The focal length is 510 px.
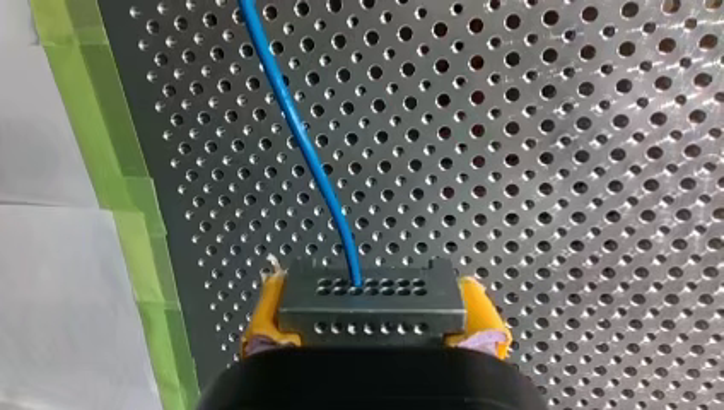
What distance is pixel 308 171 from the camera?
34.7cm

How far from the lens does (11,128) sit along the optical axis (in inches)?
15.00

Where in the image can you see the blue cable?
[303,142]

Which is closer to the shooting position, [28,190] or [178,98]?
[178,98]

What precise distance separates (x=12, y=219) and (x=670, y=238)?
19.16 inches

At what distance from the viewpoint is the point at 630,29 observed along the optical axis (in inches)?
10.98

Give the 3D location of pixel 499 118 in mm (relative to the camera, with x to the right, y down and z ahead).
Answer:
(82, -61, 311)

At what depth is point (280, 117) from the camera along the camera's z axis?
0.335m

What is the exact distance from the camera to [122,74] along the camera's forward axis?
1.133ft

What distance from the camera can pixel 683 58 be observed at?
281 millimetres

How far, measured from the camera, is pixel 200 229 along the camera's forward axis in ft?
1.262

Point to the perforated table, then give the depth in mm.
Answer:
(554,171), 318 mm

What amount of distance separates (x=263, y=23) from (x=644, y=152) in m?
0.240

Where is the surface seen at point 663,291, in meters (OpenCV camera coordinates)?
(0.195, 0.047, 0.337)

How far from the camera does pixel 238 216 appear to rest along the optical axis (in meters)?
0.375

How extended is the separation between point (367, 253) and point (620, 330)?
0.181 meters

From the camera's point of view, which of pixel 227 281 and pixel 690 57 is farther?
pixel 227 281

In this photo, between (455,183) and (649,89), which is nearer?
(649,89)

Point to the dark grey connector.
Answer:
[371, 306]

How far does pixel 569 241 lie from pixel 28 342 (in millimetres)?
489
